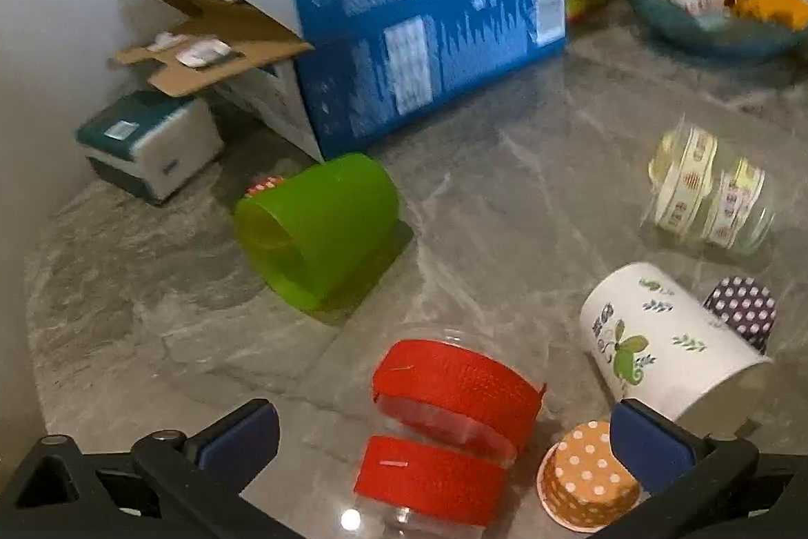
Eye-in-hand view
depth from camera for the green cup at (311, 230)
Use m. The depth is 0.267 m.
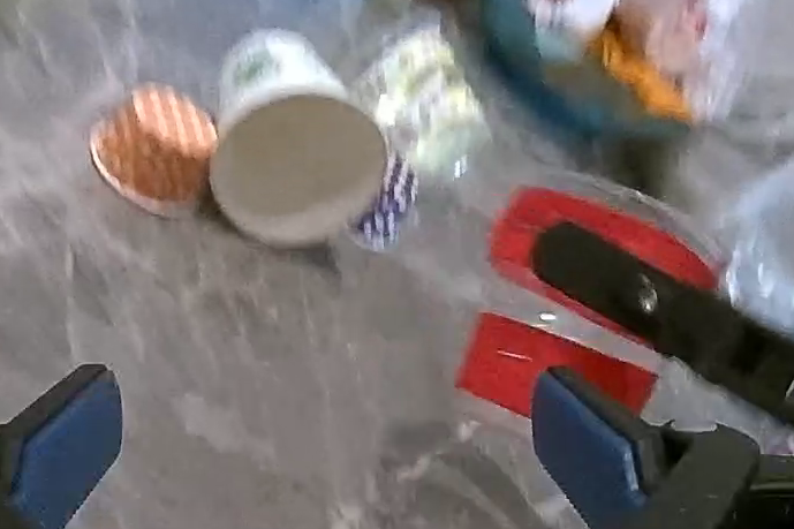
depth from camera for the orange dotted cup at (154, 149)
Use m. The depth is 0.322 m.
